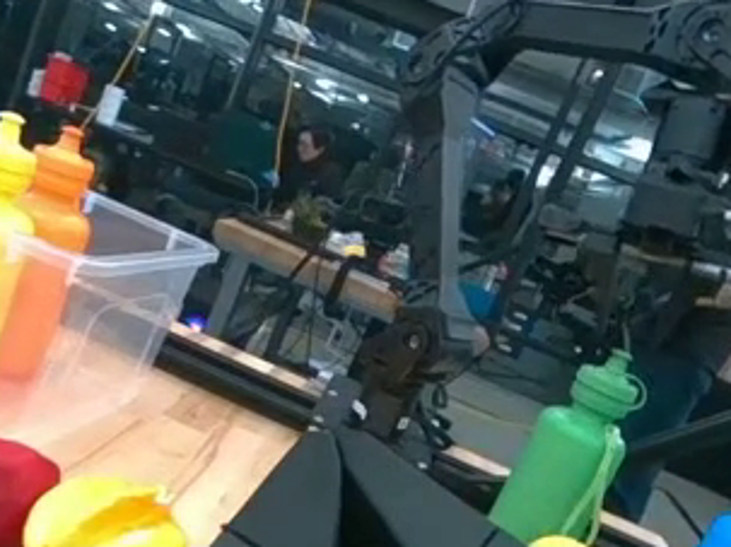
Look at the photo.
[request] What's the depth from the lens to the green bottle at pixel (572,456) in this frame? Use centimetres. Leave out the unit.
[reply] 62.8
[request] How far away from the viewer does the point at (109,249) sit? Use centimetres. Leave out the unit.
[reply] 67.0
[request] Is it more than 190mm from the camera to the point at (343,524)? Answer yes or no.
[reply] no
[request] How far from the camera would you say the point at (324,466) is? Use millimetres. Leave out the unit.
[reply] 91
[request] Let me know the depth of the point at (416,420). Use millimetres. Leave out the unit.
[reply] 798
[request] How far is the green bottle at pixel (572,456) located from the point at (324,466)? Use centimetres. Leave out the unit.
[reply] 57.6
